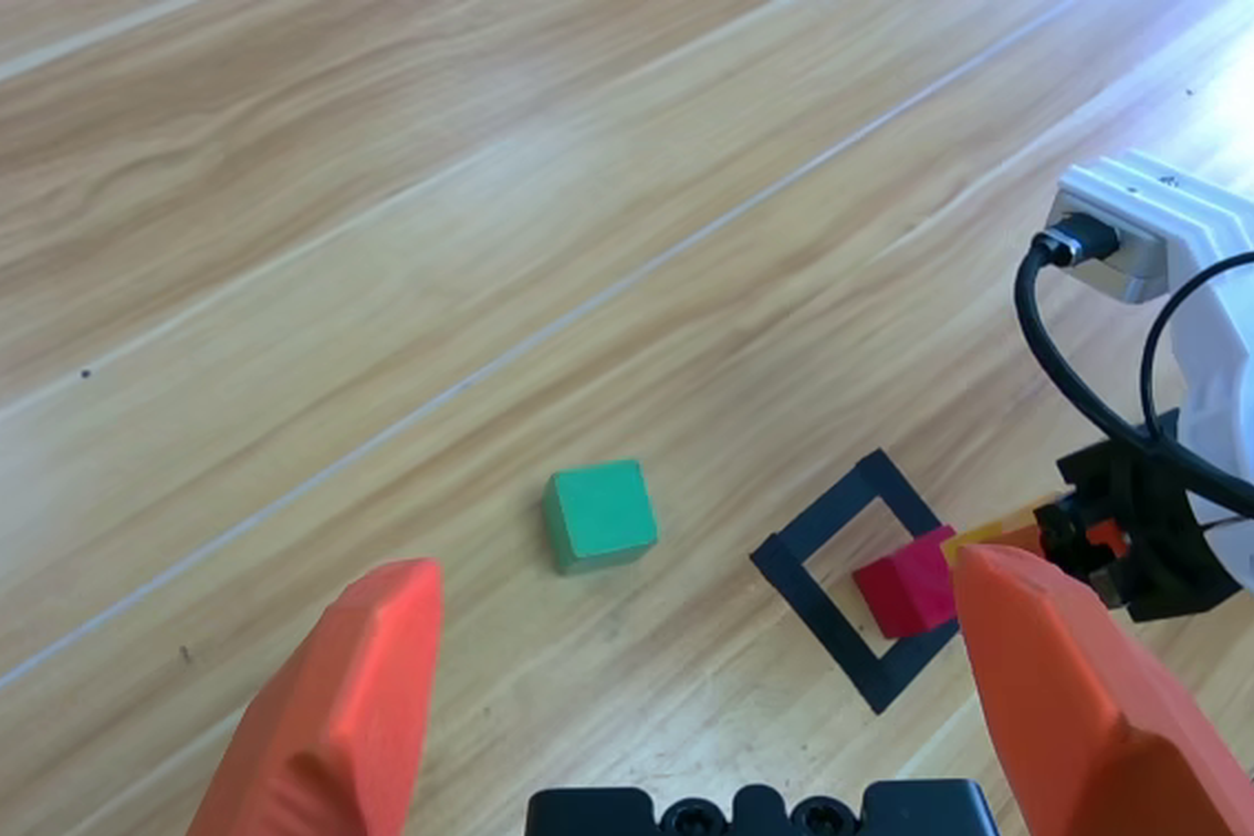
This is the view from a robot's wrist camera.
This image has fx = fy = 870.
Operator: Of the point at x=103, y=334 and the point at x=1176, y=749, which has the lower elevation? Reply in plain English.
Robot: It's the point at x=103, y=334.
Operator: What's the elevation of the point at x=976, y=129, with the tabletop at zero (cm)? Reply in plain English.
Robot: It's 0.0 cm up.
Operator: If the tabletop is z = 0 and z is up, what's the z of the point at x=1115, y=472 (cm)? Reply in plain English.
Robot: Its height is 16.7 cm.
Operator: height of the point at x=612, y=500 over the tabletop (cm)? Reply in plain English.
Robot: It's 4.0 cm up.
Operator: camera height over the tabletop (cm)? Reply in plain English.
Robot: It's 40.3 cm up.
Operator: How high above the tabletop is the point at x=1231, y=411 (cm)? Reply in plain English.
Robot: It's 22.1 cm up.
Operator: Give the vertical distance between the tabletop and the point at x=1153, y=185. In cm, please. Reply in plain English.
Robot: It's 21.2 cm up.
